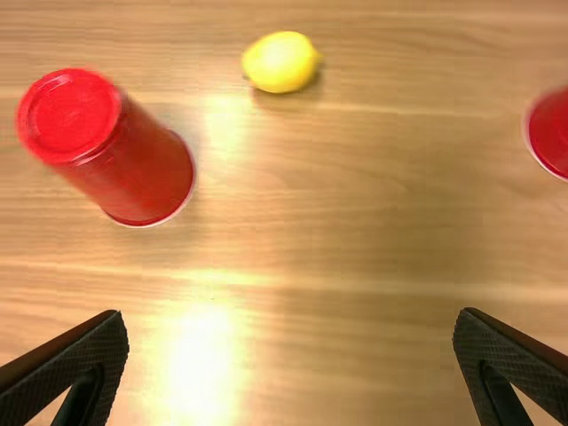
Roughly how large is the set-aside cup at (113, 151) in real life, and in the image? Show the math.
Real span ~ 13.5 cm
Endpoints: (32, 85), (181, 207)
Span in the image = sqrt((181 - 32)**2 + (207 - 85)**2) = 193 px
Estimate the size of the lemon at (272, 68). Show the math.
Real span ~ 6.2 cm
Endpoints: (251, 84), (311, 42)
Span in the image = sqrt((311 - 251)**2 + (84 - 42)**2) = 73 px
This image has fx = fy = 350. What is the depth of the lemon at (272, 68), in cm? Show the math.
Depth = focal length * real span / span in the image = 350 * 6.2 / 73 = 29.7 cm
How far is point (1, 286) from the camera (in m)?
0.29
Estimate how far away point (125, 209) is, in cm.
27.1
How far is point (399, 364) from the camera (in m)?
0.28
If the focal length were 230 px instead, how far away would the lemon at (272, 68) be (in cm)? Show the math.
Depth = focal length * real span / span in the image = 230 * 6.2 / 73 = 19.5 cm
